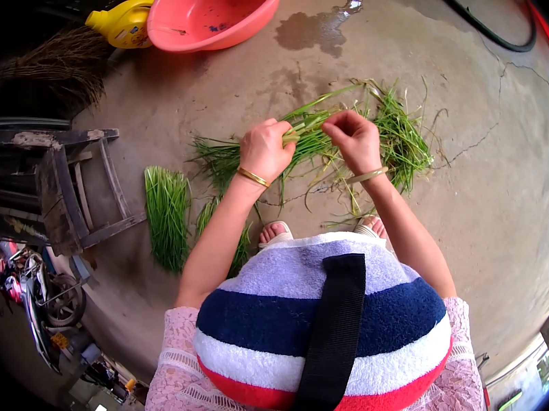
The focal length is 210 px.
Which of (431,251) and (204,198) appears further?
(204,198)

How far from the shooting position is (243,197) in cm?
28.9

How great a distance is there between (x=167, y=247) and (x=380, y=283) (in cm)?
64.1

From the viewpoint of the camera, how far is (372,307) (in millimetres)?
120

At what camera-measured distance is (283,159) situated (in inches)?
12.07

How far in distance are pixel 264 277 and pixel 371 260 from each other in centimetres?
8.4

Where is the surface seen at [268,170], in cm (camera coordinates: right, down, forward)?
(-0.9, -4.9, 29.2)

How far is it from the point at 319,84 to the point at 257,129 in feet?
0.77

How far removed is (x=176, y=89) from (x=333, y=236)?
0.57 meters

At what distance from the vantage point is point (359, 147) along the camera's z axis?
0.26 m

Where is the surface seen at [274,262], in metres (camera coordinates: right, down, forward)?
(0.000, 0.047, 0.168)

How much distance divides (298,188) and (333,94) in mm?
232

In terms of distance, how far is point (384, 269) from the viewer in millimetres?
136

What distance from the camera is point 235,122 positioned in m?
0.47

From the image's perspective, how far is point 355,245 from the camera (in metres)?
0.14

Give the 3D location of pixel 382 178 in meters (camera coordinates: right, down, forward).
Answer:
(0.148, -0.038, 0.262)

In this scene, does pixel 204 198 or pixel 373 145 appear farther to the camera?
pixel 204 198

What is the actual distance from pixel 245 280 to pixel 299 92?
40.9 cm

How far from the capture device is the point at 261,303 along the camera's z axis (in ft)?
0.49

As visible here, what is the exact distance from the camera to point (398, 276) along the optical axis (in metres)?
0.13
